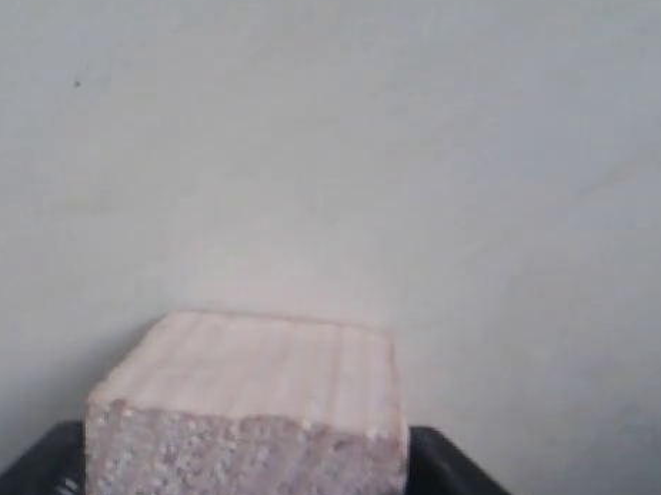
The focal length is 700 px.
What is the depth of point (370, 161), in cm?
13.8
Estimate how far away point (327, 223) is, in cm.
14.2
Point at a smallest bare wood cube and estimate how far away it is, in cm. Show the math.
Location: (246, 435)
Edge pixels: (89, 487), (401, 487)
Apparent size = 401 - 89 = 312 px
Actual size ≈ 4.4 cm
Depth = focal length * actual size / apparent size = 700 * 4.4 / 312 = 9.9 cm
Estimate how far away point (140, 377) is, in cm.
11.0
